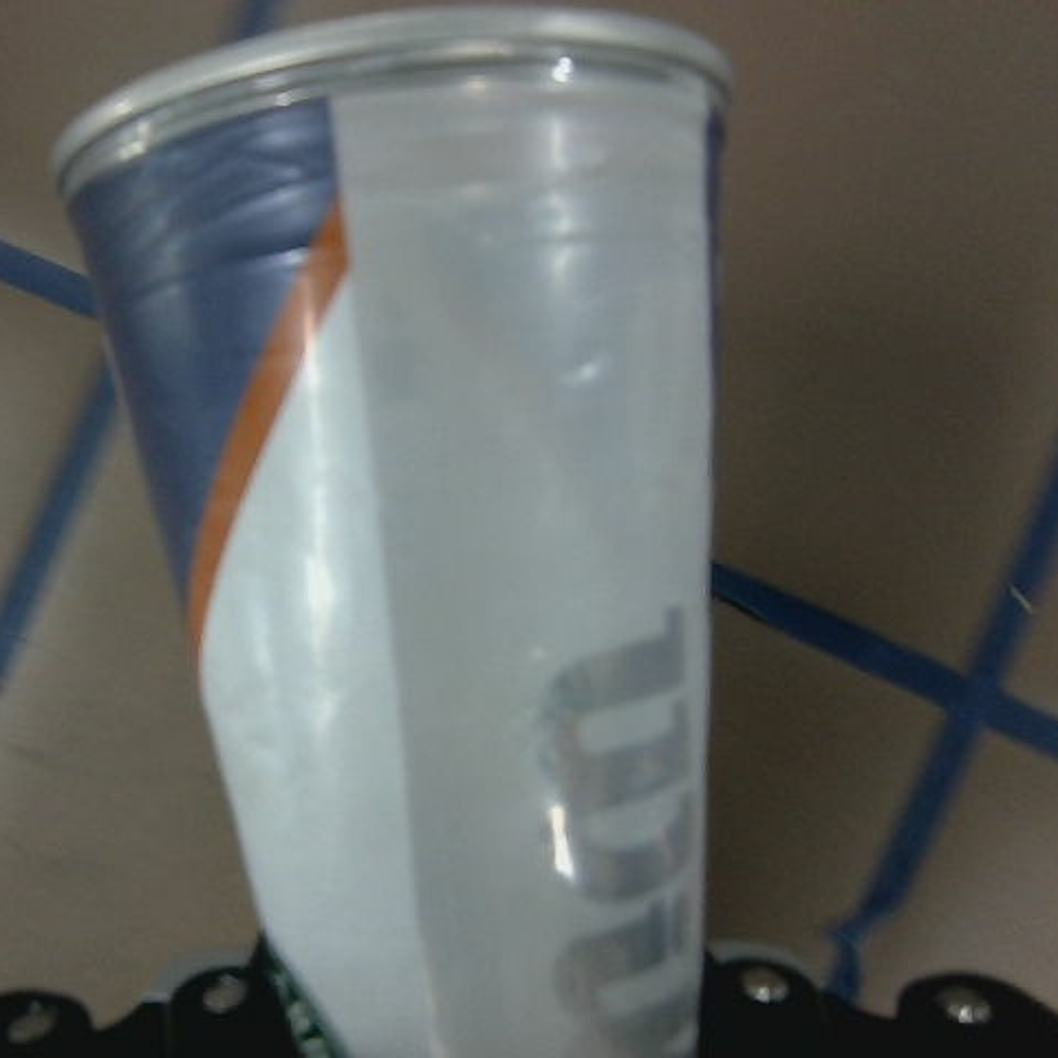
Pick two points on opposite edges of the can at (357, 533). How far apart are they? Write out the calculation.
Physical span: about 8.4 cm
Endpoints: (164, 533), (708, 533)
Span in pixels = 708 - 164 = 544 px
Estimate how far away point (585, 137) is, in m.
0.14
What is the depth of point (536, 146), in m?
0.14
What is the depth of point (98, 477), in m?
0.27
